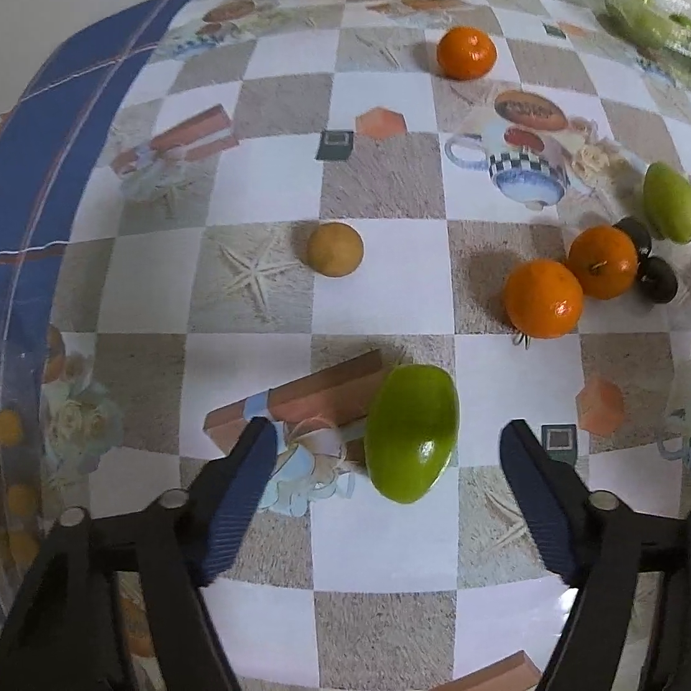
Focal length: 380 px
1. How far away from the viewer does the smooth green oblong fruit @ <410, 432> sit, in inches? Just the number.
5.3
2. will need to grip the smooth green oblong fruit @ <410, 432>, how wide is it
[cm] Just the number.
3.6
